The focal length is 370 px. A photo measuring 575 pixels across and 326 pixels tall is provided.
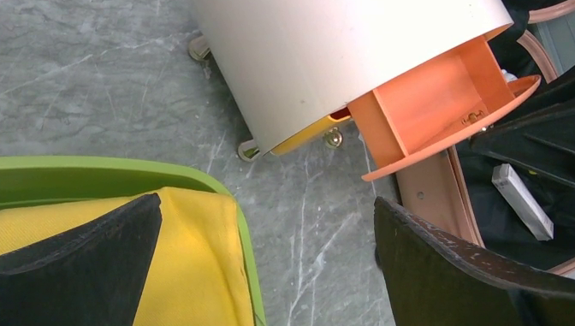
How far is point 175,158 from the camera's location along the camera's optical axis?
14.62 inches

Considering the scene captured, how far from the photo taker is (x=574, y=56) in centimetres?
68.9

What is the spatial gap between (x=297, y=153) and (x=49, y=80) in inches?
10.62

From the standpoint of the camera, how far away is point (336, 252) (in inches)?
17.70

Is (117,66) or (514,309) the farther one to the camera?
(117,66)

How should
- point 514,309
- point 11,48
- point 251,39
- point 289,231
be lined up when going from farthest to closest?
point 289,231 → point 11,48 → point 251,39 → point 514,309

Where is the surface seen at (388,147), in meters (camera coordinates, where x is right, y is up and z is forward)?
(0.070, 0.011, 0.255)

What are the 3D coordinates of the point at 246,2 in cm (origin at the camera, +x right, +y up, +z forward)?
(-3.1, 12.1, 27.7)

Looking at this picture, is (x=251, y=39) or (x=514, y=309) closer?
(x=514, y=309)

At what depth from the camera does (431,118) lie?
0.916ft

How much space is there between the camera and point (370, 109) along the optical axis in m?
0.252

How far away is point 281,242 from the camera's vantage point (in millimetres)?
413

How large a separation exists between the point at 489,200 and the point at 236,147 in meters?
0.459

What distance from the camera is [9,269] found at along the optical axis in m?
0.074

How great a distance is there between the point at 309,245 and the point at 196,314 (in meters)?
0.192

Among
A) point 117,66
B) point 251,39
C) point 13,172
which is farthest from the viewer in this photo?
point 117,66

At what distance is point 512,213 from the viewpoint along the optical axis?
0.648 meters

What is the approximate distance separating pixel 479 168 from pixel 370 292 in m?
0.318

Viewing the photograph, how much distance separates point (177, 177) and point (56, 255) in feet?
0.671

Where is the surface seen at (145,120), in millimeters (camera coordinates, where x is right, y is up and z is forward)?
(-141, 43, 365)

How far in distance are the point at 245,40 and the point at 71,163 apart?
15.6cm

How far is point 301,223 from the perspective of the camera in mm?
434

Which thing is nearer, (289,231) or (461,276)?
(461,276)
